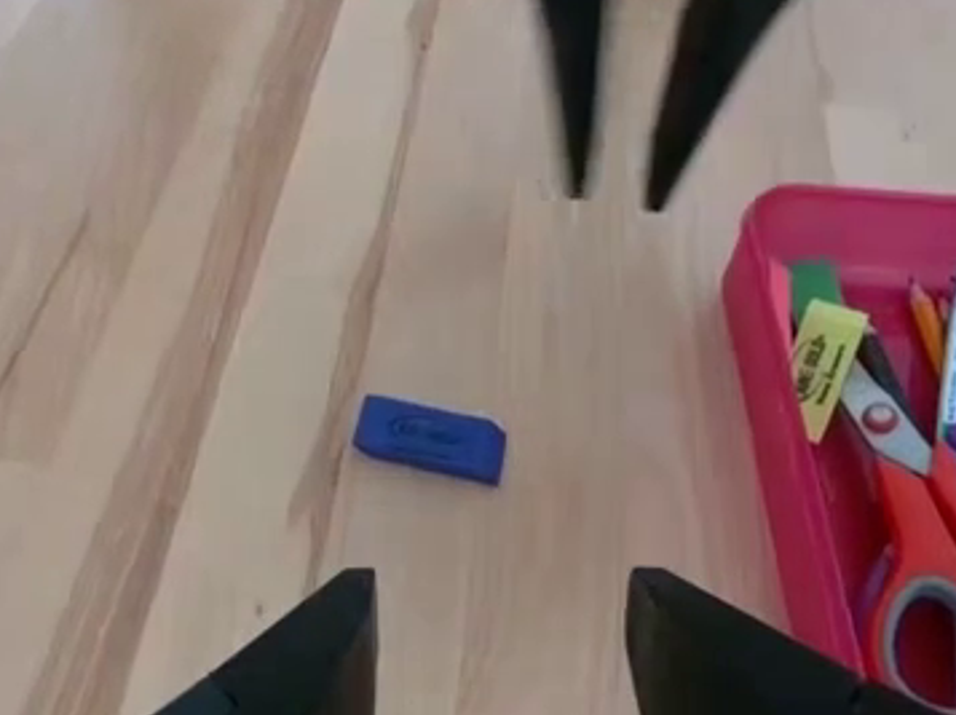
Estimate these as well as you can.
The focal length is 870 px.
From the camera's perspective, if the gripper moves sideways to knock the yellow eraser @ 831,325 aside, is the gripper side closest to the yellow eraser @ 831,325 its right or left?
a: left
b: right
Answer:
b: right
Which of the gripper's sides, right or left, faces the yellow eraser @ 831,325 from the wrist camera's view?
a: right
b: left
Answer:
a: right
